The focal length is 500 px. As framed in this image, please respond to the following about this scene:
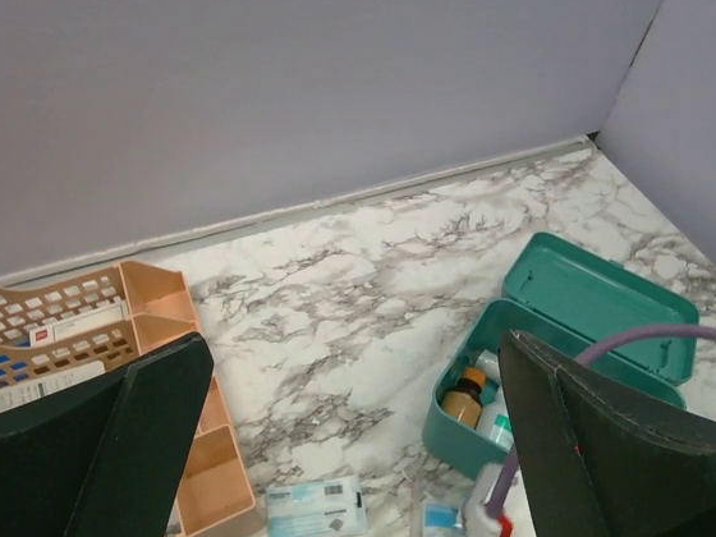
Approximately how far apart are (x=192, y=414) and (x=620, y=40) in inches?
35.22

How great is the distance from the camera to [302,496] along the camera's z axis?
0.522 metres

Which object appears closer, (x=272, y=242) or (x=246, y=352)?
(x=246, y=352)

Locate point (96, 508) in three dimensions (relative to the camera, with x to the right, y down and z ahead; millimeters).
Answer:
(-46, 43, 89)

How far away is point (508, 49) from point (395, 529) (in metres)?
0.646

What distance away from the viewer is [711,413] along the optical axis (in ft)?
1.938

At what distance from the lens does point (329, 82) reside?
25.64 inches

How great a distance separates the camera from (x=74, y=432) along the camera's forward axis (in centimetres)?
8.3

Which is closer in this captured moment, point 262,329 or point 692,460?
point 692,460

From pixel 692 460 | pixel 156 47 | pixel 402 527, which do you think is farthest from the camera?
pixel 156 47

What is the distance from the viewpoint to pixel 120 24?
512 millimetres

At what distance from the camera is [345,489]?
0.529 metres

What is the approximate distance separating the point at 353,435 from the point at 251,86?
1.414 ft

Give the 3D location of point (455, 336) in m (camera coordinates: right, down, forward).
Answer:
(0.128, 0.090, 0.650)

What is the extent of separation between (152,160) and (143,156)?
0.48 inches

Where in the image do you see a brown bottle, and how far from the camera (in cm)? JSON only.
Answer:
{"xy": [466, 398], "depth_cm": 54.9}

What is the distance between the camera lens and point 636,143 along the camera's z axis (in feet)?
2.868

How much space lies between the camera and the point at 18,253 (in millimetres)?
671
